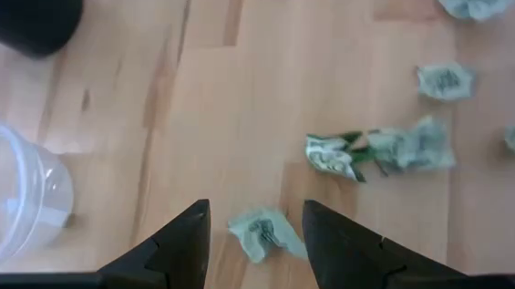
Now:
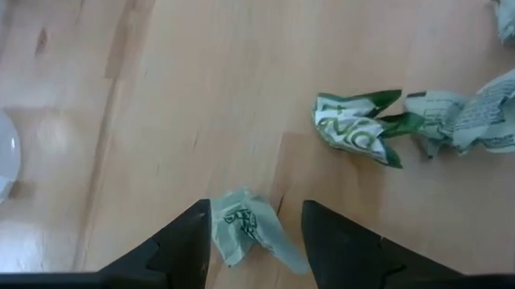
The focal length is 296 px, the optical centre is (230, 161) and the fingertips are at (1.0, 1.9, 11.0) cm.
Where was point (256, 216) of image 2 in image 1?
[271, 224]
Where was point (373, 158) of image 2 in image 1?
[347, 178]
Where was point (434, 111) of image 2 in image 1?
[385, 143]
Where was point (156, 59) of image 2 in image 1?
[183, 112]
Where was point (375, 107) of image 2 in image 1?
[346, 143]
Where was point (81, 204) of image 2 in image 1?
[129, 230]
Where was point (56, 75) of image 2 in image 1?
[99, 127]
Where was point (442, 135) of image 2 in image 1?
[391, 159]
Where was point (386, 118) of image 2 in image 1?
[355, 150]
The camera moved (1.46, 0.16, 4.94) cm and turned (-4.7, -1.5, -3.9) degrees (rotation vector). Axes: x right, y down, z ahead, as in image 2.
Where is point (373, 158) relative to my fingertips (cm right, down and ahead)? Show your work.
Same point in image 1: (347, 178)
Lens distortion: small
With the camera's turn undone = (347, 178) rotated by (4.7, 1.5, 3.9) degrees = (355, 162)
Disparity in x = 355 - 373 = -18 px
Pixels from centre = 355 - 230 = 125 px
Depth = (focal length * move right - pixels from centre * move ahead) / disparity = (296 * 1.46 - 125 * 4.94) / (-18) = (432.16 - 617.5) / (-18) = -185.34 / (-18) = 10.3 cm
Right of the camera = (x - centre x) * depth / focal length = (373 - 230) * 10.3 / 296 = 5.0 cm
Down from the camera = (y - centre y) * depth / focal length = (158 - 161) * 10.3 / 296 = -0.1 cm
From the fingertips = (right, down, depth) - fingertips = (5.0, -0.1, 10.3) - (1.0, 1.9, 11.0) = (4.0, -2.0, -0.7) cm
If I closed now, would that point be between the fingertips? no
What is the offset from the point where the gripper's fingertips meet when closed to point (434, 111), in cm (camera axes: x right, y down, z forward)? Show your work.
Same point in image 1: (385, 143)
Lens distortion: small
With the camera's turn undone = (385, 143) rotated by (4.7, 1.5, 3.9) degrees = (398, 129)
Disparity in x = 398 - 434 = -36 px
Pixels from centre = 398 - 230 = 168 px
Depth = (focal length * move right - pixels from centre * move ahead) / disparity = (296 * 1.46 - 168 * 4.94) / (-36) = (432.16 - 829.92) / (-36) = -397.76 / (-36) = 11.0 cm
Right of the camera = (x - centre x) * depth / focal length = (434 - 230) * 11.0 / 296 = 7.6 cm
Down from the camera = (y - centre y) * depth / focal length = (111 - 161) * 11.0 / 296 = -1.9 cm
From the fingertips = (right, down, depth) - fingertips = (7.6, -1.9, 11.0) - (1.0, 1.9, 11.0) = (6.6, -3.8, 0.0) cm
If I closed now, would that point be between the fingertips? no
